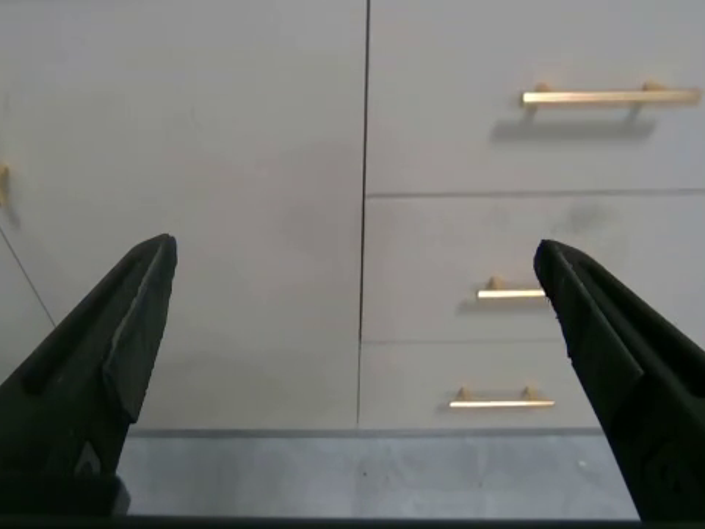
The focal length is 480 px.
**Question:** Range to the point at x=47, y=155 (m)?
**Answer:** 0.424 m

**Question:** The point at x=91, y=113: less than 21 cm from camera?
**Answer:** nope

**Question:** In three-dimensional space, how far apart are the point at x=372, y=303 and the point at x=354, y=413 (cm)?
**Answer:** 24.4 cm

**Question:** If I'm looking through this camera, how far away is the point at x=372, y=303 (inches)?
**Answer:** 22.1 in

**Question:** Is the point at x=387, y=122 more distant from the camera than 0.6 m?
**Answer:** nope

